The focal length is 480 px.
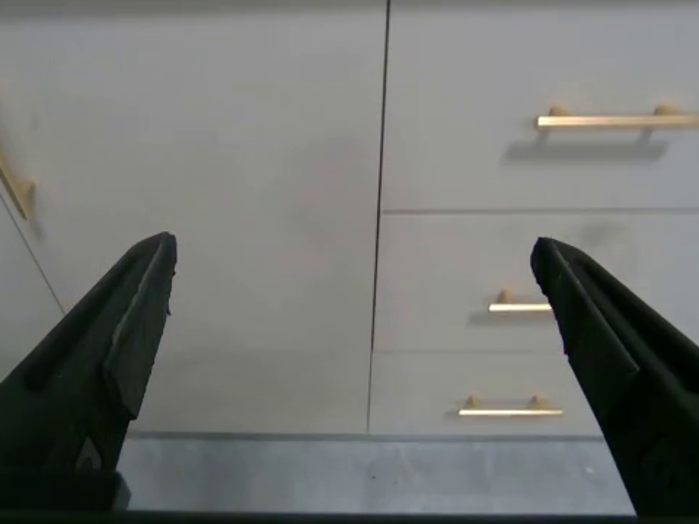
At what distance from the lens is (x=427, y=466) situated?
0.78m

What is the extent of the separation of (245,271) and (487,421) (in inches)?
16.67

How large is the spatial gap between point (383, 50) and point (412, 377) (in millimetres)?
407

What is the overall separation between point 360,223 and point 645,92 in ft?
0.84

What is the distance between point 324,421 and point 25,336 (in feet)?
1.35

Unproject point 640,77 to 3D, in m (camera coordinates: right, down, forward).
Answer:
(0.225, -0.143, 0.381)

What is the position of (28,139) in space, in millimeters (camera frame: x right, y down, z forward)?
(-278, -107, 396)

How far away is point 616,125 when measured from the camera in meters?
0.38

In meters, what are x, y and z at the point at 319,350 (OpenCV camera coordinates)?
(-0.037, 0.108, 0.583)

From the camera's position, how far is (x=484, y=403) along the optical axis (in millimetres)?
665

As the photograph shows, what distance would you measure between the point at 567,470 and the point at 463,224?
532 millimetres

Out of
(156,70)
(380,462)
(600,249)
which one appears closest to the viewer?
(156,70)

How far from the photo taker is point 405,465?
77.7 centimetres

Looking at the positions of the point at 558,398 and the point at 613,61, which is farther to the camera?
the point at 558,398

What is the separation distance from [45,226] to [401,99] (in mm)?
367

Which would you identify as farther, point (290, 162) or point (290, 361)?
point (290, 361)

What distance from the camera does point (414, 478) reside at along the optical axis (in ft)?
2.51

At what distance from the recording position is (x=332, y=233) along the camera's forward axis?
466mm

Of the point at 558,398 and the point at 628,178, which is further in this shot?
the point at 558,398

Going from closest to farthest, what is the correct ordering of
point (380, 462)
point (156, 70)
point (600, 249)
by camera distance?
point (156, 70), point (600, 249), point (380, 462)

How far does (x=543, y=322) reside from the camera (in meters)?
0.56

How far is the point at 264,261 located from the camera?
19.29 inches

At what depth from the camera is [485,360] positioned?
1.969 ft
